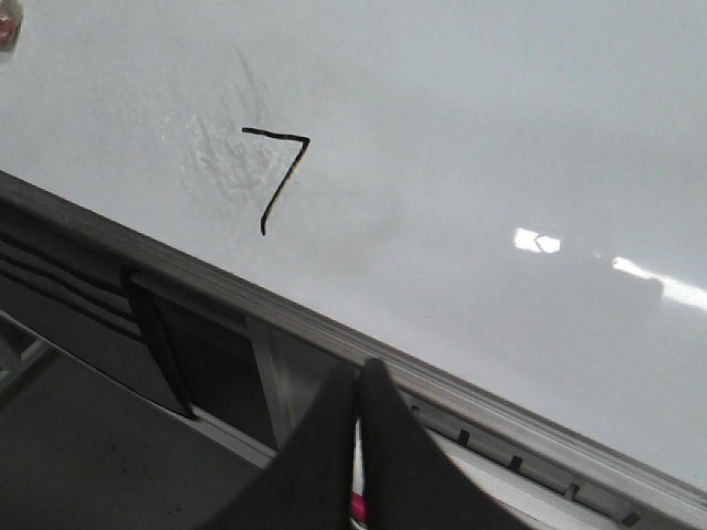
(1) How far is point 124,89 from point 201,221 (mm)? A rough figure will do. Number only.
Solution: 106
(2) How far away from the viewer does point 124,89 sit (mm)? A rough figure will do. Number only.
Solution: 365
(3) Any idea how far point 572,515 is from point 536,491 (mm)? A rough figure will do. Number only.
Solution: 29
(4) How far from the camera would you say point 487,502 is (mm)? A rough figure will do. Number only.
Solution: 65
(5) From this vantage point, how far off is point 572,515 (mm)? A rough figure will do. Number only.
Solution: 393
